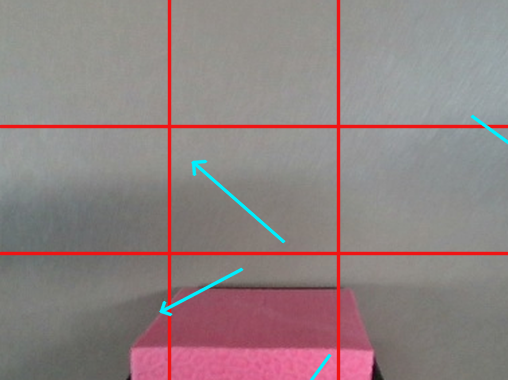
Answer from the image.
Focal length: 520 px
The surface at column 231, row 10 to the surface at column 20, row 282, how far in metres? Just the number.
0.123

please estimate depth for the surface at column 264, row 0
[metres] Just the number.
0.182

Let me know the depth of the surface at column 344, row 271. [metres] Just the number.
0.185

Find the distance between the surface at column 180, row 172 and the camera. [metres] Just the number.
0.187

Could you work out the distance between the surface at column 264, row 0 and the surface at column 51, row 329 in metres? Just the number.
0.140

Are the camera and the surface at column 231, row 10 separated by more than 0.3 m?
no

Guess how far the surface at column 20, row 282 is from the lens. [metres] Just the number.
0.193

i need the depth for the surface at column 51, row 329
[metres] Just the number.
0.193

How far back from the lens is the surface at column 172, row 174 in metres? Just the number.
0.187

